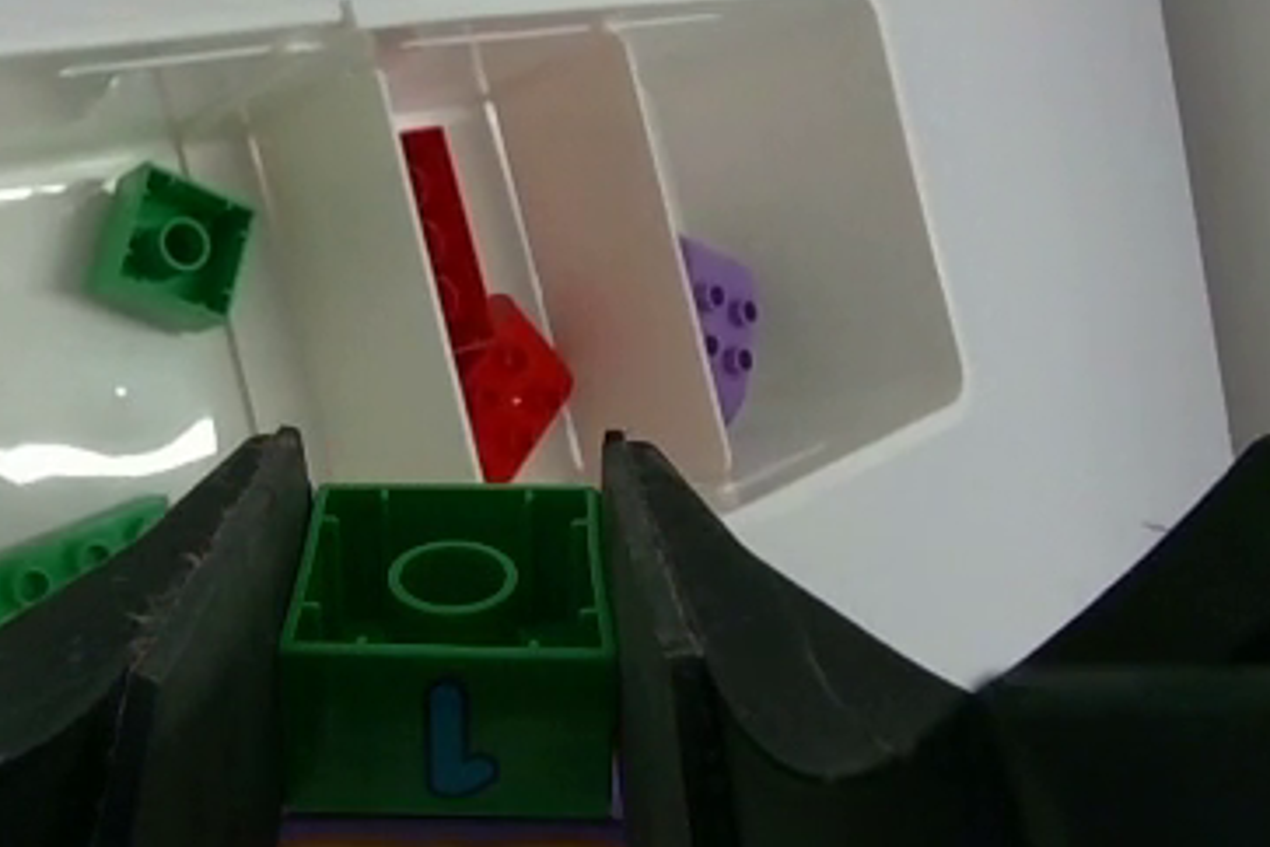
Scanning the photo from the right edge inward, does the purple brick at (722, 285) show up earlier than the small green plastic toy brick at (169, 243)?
Yes
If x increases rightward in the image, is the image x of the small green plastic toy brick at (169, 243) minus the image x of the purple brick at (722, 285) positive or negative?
Negative
